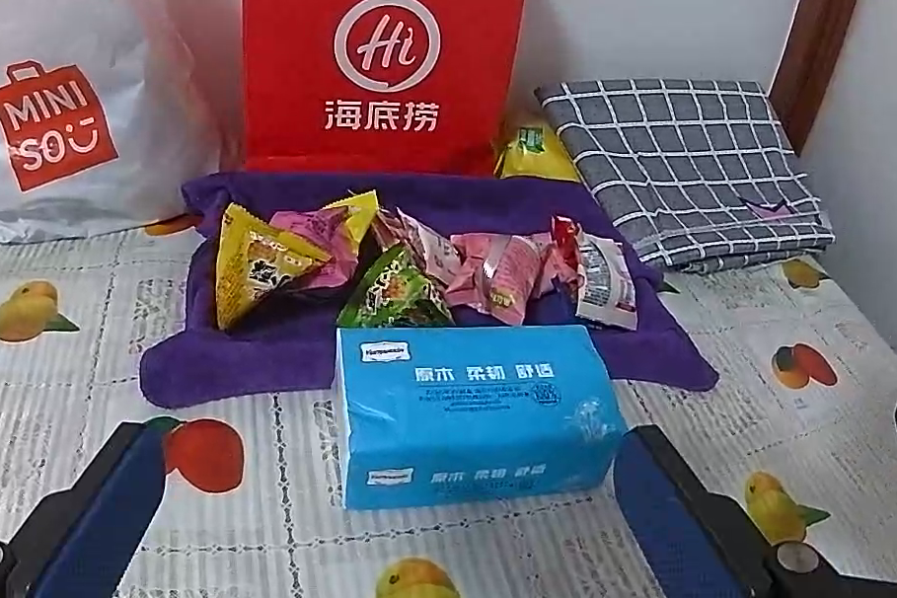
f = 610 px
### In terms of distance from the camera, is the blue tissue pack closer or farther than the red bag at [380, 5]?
closer

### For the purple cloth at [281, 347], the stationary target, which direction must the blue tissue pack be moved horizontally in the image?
left

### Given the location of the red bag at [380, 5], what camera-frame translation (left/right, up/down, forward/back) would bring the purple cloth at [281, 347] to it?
2.3in to the right, 9.8in up and 3.1in forward

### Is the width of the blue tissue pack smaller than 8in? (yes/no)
yes

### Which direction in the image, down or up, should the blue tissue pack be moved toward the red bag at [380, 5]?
up

